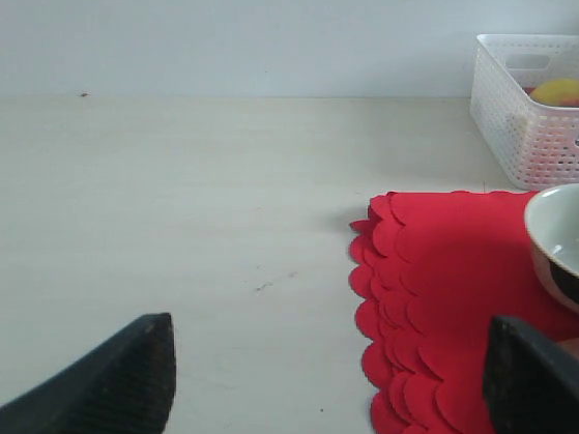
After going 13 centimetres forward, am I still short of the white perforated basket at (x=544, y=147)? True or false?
true
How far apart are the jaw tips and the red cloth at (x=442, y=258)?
26.9 centimetres
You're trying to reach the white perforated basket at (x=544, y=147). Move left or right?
right
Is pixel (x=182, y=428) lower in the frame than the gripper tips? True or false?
true
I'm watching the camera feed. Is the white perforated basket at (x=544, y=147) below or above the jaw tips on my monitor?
above
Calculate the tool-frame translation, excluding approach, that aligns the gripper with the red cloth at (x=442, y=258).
right by 8.2 centimetres / down by 9.0 centimetres
